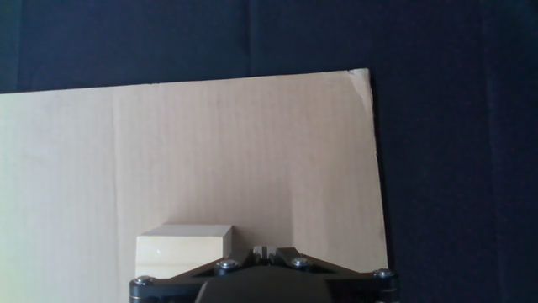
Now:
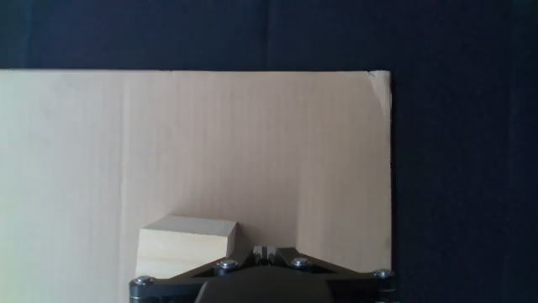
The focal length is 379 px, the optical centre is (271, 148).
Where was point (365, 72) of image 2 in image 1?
[345, 71]
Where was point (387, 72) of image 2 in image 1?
[366, 70]
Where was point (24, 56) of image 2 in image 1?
[15, 80]
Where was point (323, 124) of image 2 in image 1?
[308, 124]
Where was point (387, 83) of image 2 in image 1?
[366, 80]
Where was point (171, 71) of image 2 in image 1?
[158, 83]
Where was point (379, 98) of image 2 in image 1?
[361, 96]
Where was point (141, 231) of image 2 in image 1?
[138, 237]
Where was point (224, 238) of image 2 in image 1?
[219, 239]
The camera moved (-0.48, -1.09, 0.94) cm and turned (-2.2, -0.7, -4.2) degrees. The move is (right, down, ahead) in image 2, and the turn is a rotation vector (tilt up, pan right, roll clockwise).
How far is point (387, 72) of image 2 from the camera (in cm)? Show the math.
In image 1: (366, 70)
Lens distortion: small
With the camera's turn undone = (366, 70) rotated by (2.2, 0.7, 4.2) degrees = (378, 62)
Parallax in y = 62 - 72 = -10 px
Pixels from centre = 62 - 148 = -86 px
Depth = (focal length * move down - pixels from centre * move ahead) / parallax = (379 * (-1.09) - (-86) * 0.94) / (-10) = (-413.11 - (-80.84)) / (-10) = -332.27 / (-10) = 33.2 cm
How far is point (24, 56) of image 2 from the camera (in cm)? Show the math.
In image 1: (15, 80)
Lens distortion: small
With the camera's turn undone = (15, 80) rotated by (2.2, 0.7, 4.2) degrees = (26, 47)
Parallax in y = 47 - 56 = -9 px, too small to triangulate
Depth by eye: about 33.0 cm
